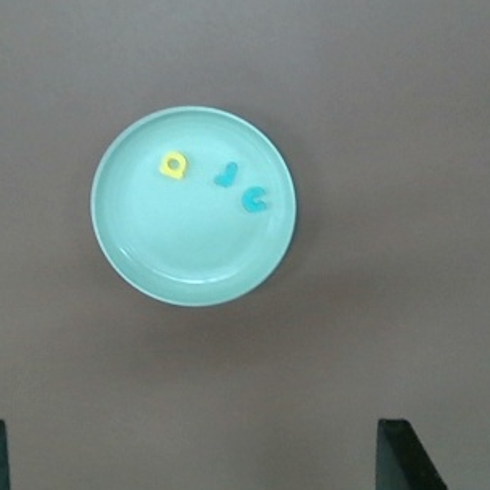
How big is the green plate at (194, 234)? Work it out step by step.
Real size ≈ 19.8 cm
Edge pixels: (92, 206), (295, 206)
Size in the image = 295 - 92 = 203 px
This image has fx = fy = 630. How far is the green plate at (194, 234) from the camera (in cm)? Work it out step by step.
Distance from the camera = focal length × real size / size in the image = 630 × 19.8 / 203 = 61.4 cm
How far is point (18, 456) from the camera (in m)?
0.685
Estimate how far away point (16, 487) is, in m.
0.692
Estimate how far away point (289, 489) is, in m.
0.692
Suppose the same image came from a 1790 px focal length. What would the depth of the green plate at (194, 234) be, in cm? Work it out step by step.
Distance from the camera = focal length × real size / size in the image = 1790 × 19.8 / 203 = 174.6 cm
